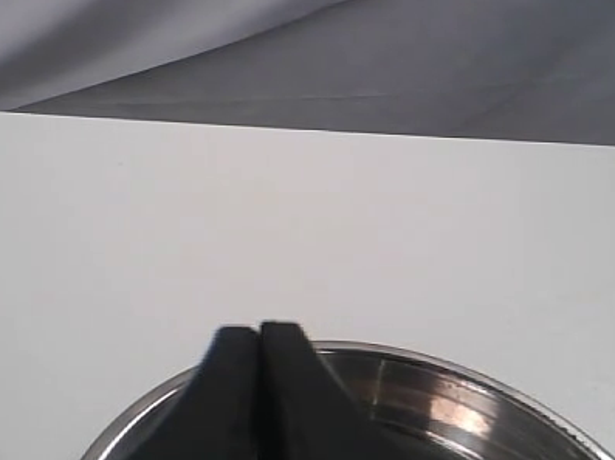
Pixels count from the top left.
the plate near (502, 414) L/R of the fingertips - Right.
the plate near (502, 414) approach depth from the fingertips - 17 centimetres.
